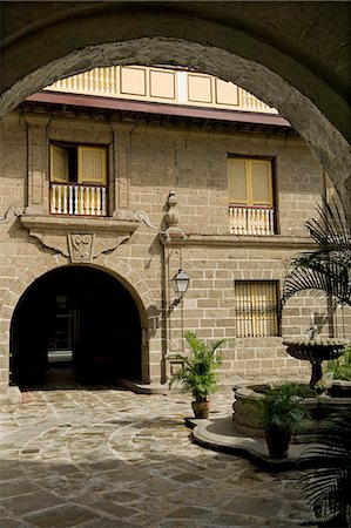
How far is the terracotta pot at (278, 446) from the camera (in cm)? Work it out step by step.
Edge pixels: (277, 429), (277, 459)
Real size ≈ 32.6 cm
Apparent size = 459 - 429 = 30 px
Focal length ≈ 510 px
Distance from the camera = focal length · real size / apparent size = 510 · 32.6 / 30 = 554.2 cm
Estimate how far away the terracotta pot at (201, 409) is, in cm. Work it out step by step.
Edge pixels: (200, 401), (200, 419)
Real size ≈ 28.1 cm
Apparent size = 419 - 401 = 18 px
Distance from the camera = focal length · real size / apparent size = 510 · 28.1 / 18 = 796.2 cm
